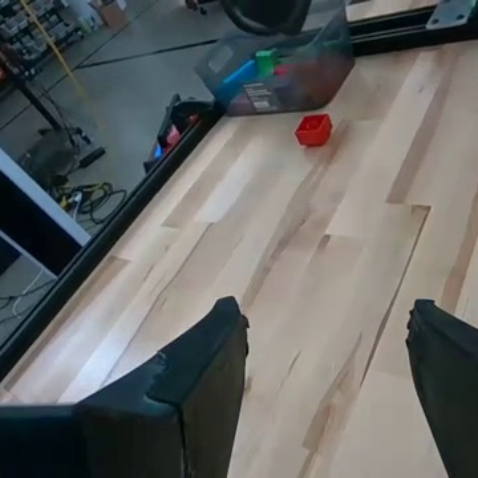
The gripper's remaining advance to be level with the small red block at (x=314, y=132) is 16 inches.
